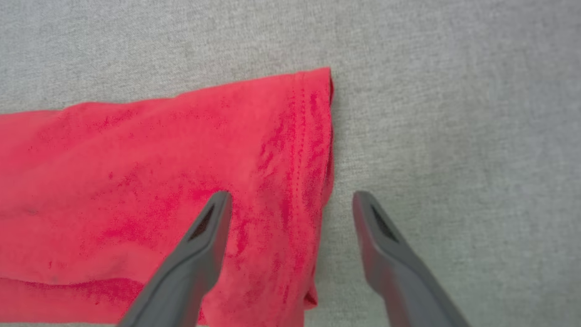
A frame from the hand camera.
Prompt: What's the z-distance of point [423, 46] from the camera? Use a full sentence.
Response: Point [423, 46] appears at a camera distance of 6.1 in.

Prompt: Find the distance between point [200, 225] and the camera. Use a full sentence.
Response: The estimated depth of point [200, 225] from the camera is 3.5 in.

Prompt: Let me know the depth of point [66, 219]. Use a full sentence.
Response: The camera depth at point [66, 219] is 6.7 in.

